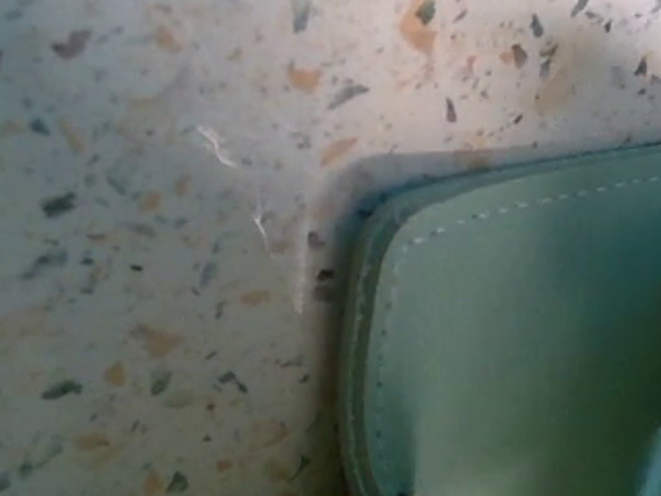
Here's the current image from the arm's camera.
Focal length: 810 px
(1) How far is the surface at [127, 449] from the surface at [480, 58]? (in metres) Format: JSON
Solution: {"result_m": 0.047}
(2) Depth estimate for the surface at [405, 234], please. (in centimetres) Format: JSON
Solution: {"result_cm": 7.3}
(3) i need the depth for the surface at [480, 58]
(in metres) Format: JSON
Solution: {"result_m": 0.073}
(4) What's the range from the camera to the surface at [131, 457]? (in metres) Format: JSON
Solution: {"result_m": 0.071}
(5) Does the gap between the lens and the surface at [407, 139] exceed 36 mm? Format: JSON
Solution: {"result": true}
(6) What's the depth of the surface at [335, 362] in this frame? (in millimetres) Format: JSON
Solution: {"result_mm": 80}
